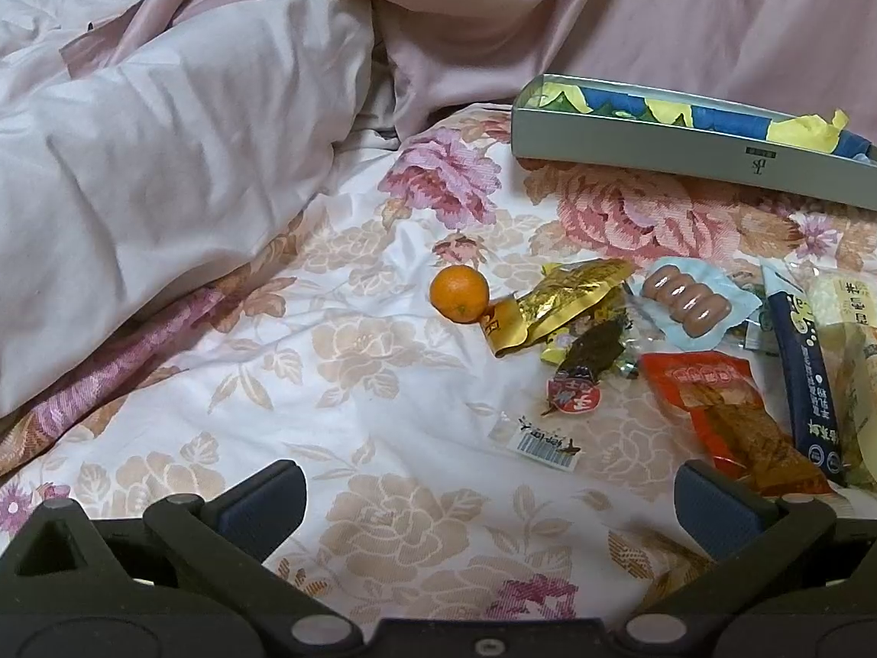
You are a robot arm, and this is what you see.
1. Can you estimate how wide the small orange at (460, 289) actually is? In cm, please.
3.6 centimeters
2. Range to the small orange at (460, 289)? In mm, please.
343 millimeters
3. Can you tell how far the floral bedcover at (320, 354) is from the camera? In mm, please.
306 millimeters
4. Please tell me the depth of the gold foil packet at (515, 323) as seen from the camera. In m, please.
0.331 meters
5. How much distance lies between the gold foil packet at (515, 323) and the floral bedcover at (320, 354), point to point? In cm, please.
11.3 centimeters
